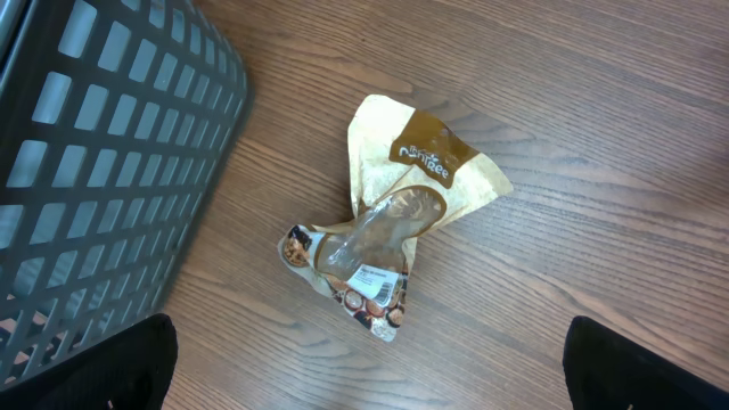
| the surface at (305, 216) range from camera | 40.6cm. |
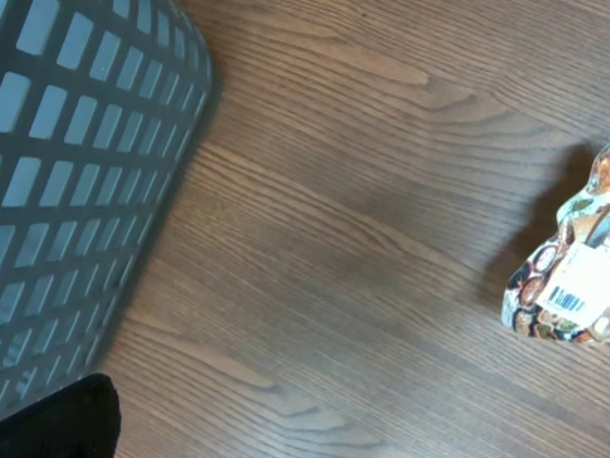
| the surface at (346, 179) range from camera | 39.6cm. |
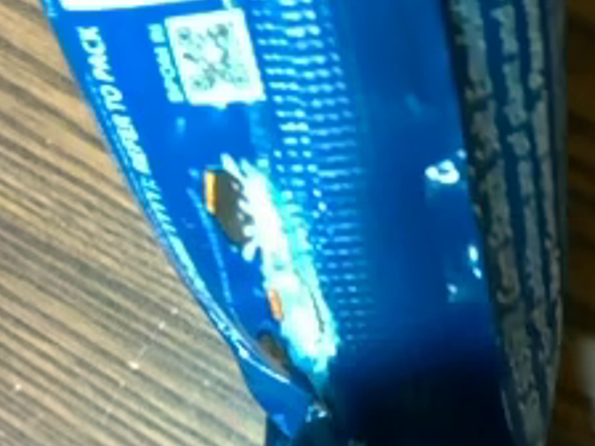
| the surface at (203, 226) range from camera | 7.2cm. |
